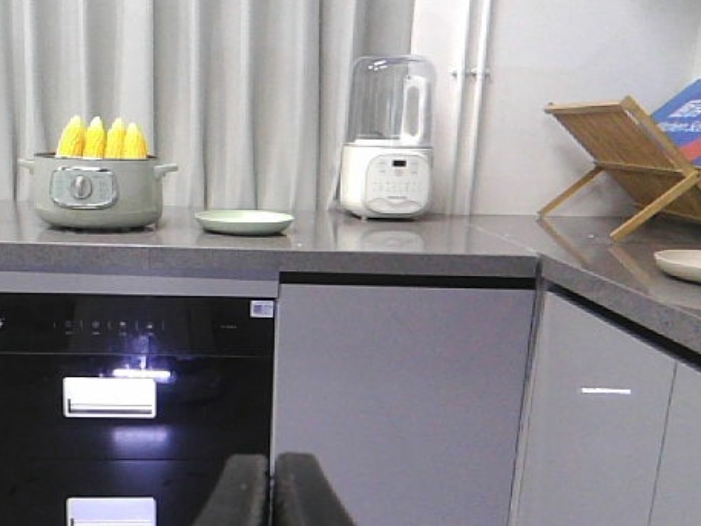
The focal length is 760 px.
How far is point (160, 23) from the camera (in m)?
1.801
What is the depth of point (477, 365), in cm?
138.0
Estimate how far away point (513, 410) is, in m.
1.406
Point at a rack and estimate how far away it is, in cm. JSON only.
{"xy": [620, 137], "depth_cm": 158.6}
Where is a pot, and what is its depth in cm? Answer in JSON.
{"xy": [78, 192], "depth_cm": 136.1}
